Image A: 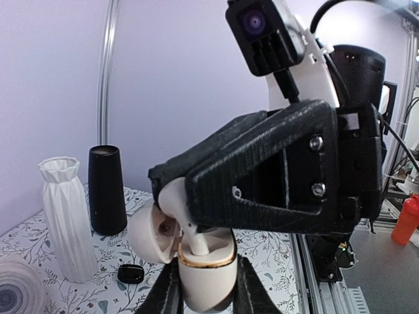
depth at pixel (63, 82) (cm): 54.4
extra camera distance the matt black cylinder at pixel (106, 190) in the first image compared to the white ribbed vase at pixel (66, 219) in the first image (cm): 16.5
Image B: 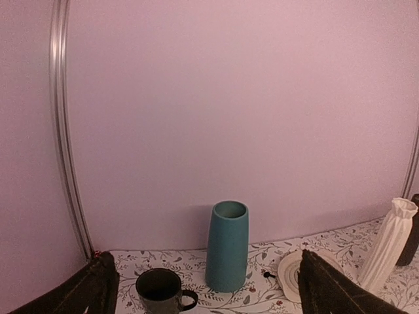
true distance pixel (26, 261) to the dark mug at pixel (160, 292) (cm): 29.0
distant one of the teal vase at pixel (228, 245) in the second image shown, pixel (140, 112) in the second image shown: pixel (140, 112) in the second image shown
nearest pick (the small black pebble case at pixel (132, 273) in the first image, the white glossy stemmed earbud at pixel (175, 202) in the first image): white glossy stemmed earbud
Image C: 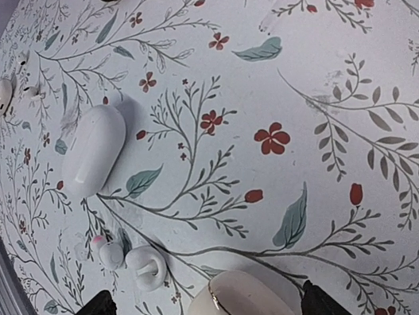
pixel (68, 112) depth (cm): 21.6
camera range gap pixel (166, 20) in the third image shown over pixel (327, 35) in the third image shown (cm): 5.2
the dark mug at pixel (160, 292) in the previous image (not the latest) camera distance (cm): 42.3
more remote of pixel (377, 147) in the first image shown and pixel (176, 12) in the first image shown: pixel (176, 12) in the first image shown
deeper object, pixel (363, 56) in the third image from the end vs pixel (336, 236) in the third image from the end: pixel (336, 236) in the third image from the end
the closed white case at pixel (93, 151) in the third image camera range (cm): 15.9
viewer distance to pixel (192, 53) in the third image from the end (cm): 64.3
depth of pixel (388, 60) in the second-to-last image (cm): 52.3
